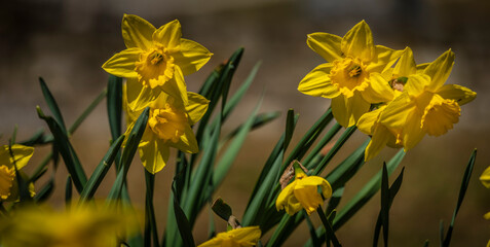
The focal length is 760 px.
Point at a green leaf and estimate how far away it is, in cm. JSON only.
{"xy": [128, 154], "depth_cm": 60.2}
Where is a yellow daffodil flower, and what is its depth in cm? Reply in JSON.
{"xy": [374, 115], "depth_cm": 59.0}
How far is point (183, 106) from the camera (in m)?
0.629
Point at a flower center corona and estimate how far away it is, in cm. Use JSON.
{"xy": [155, 67], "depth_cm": 61.9}
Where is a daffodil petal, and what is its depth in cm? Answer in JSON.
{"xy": [318, 82], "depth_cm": 62.5}
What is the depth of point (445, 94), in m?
0.600
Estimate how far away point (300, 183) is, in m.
0.595
